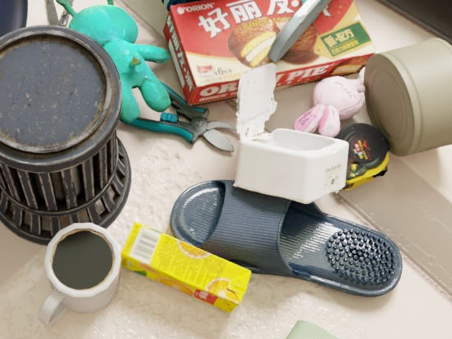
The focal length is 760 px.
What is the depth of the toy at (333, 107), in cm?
90.3
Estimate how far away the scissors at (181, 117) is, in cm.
90.5
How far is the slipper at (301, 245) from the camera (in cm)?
82.4
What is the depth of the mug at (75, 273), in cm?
77.7
